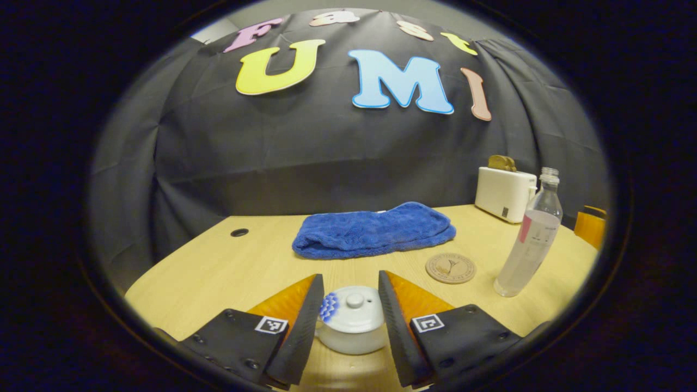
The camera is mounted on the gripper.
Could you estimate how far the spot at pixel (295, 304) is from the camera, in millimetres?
About 92 mm
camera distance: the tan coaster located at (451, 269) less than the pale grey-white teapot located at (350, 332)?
No
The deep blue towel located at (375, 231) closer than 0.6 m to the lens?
Yes
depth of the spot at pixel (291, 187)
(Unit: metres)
About 0.55 m
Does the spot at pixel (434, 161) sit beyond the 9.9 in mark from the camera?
Yes
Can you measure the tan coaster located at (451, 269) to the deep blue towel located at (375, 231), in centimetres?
About 19 cm
